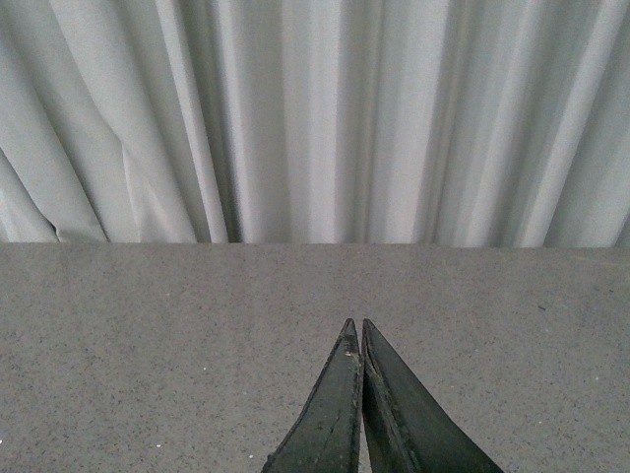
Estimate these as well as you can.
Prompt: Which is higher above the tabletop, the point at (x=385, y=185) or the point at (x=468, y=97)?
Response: The point at (x=468, y=97).

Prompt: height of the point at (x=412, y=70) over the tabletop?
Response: 10.7 inches.

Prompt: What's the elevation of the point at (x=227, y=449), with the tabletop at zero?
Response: 0.0 inches.

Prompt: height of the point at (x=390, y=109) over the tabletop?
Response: 8.4 inches.

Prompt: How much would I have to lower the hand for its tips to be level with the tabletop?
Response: 10.9 inches.

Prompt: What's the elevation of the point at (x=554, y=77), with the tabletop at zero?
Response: 10.3 inches.

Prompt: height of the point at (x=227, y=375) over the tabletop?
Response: 0.0 inches.

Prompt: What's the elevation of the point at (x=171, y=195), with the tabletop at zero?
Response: 3.4 inches.

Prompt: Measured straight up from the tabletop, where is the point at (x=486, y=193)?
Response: 3.6 inches.

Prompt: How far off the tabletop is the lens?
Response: 13.7 inches.

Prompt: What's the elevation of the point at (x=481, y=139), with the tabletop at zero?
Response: 6.9 inches.

